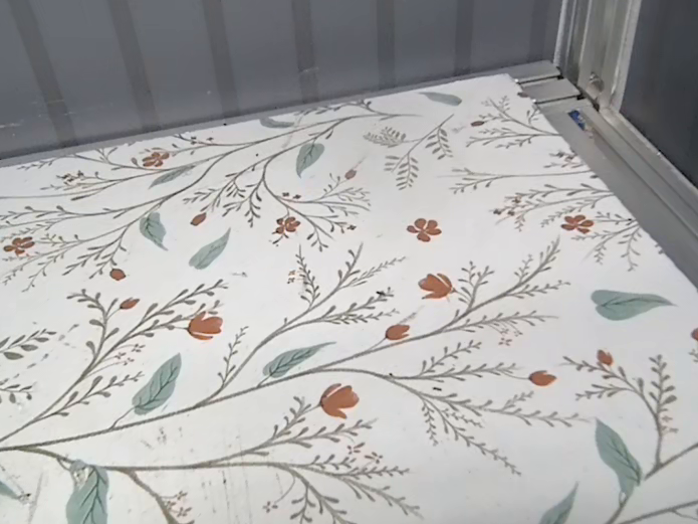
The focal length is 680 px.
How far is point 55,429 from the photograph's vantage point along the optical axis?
0.870 ft

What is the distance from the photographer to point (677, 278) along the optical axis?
0.995ft

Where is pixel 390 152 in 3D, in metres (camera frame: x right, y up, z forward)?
(0.023, 0.059, 0.397)

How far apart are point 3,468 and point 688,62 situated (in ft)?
1.37

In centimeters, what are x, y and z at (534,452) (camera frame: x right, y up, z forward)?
(6.7, -6.5, 24.3)

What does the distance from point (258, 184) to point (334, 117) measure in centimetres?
7.8

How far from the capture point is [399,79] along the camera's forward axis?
49.5 cm

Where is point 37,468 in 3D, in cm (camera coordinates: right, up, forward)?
(-11.9, -7.4, 25.2)

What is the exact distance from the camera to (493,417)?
0.838ft

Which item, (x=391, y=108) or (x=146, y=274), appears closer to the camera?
(x=146, y=274)

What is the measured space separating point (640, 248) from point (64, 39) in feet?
1.17

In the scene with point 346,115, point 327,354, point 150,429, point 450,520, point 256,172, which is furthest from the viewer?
point 346,115

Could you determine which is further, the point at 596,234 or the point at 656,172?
the point at 656,172

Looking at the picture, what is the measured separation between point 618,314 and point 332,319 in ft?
0.40

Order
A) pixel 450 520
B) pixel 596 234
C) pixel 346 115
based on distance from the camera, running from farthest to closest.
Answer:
pixel 346 115 → pixel 596 234 → pixel 450 520

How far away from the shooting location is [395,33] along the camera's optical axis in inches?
18.67

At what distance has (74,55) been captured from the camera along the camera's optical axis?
0.44 metres

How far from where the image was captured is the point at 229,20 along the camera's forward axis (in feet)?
1.46

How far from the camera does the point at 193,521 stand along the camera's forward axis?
0.759 feet

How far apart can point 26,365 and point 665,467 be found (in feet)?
0.85

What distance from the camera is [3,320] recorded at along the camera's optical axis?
0.31 m

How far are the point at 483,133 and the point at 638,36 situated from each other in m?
0.15

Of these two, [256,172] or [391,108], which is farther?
[391,108]
